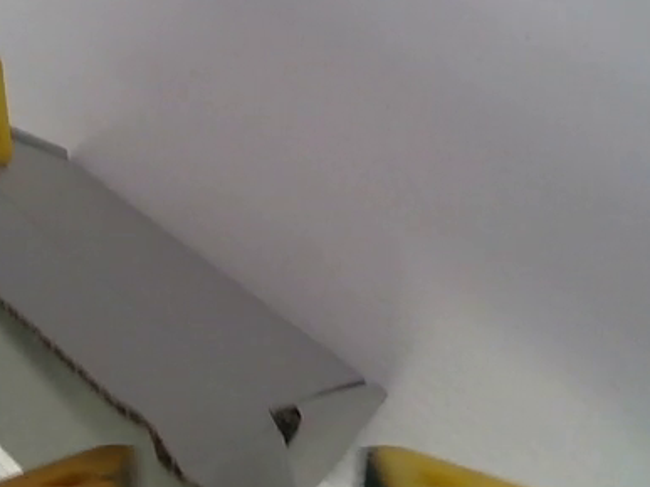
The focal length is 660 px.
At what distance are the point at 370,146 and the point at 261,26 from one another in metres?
0.066

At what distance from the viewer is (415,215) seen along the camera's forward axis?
0.229m

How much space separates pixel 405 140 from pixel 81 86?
133 millimetres

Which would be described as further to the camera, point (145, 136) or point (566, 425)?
point (145, 136)

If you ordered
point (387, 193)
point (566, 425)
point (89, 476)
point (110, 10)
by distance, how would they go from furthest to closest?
point (110, 10)
point (387, 193)
point (566, 425)
point (89, 476)

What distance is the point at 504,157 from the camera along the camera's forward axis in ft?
0.749

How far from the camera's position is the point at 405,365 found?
22.1 centimetres

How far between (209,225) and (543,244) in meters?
0.115

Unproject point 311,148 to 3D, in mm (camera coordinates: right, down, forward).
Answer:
(-5, -34, 240)

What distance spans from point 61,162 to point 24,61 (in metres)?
0.063

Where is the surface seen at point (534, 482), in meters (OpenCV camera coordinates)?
(0.063, 0.073, 0.209)

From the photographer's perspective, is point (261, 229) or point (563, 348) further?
point (261, 229)

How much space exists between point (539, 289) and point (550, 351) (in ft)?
0.065

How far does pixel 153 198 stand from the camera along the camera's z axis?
0.246 metres

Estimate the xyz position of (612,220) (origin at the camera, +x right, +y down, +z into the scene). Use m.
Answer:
(0.090, -0.007, 0.220)

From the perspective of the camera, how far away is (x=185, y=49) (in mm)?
255

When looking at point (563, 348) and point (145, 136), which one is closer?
point (563, 348)

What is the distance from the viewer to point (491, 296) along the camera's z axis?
22.1 cm

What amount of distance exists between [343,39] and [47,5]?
13.1cm

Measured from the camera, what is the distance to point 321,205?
23.5cm

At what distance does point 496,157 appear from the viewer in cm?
22.9

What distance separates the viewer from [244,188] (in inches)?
9.47

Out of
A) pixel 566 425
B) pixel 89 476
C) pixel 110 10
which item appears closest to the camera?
pixel 89 476
